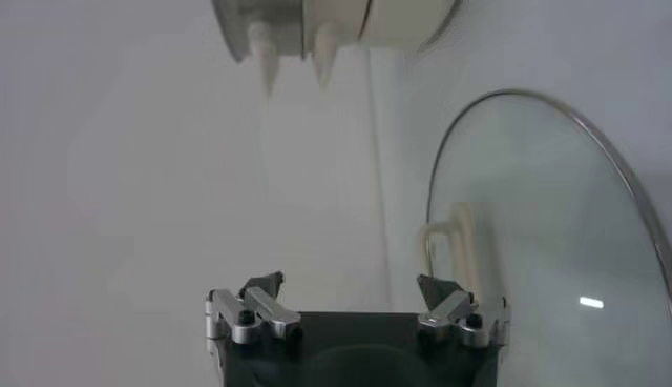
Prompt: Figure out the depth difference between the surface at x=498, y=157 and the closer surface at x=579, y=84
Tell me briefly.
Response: 0.084 m.

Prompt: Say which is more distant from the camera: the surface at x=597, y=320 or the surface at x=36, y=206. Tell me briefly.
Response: The surface at x=36, y=206 is more distant.

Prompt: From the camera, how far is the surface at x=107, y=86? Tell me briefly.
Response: Somewhere near 0.629 m.

